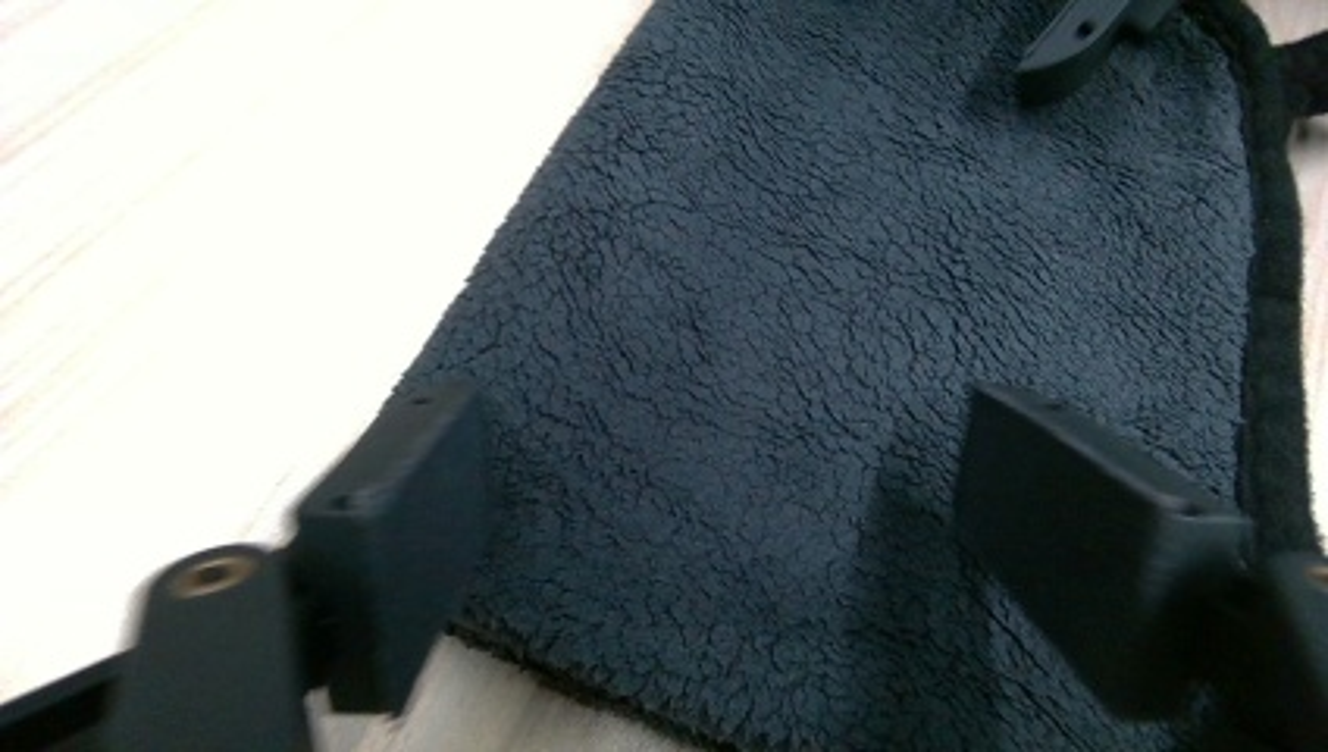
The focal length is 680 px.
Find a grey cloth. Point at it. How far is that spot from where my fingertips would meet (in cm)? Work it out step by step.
Where the fingertips would meet: at (722, 421), depth: about 11.4 cm
Grey cloth: at (812, 239), depth: about 13.1 cm
Ahead = object depth - fingertip depth = 13.1 - 11.4 = 1.7 cm
Right of the fingertips: about 1.9 cm
Down from the fingertips: about -3.4 cm
Distance = sqrt(ahead^2 + right^2 + down^2) = sqrt(1.7^2 + 1.9^2 + (-3.4)^2) = 4.2 cm
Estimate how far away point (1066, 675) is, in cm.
9.1
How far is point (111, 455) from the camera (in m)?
0.113
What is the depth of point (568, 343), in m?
0.107
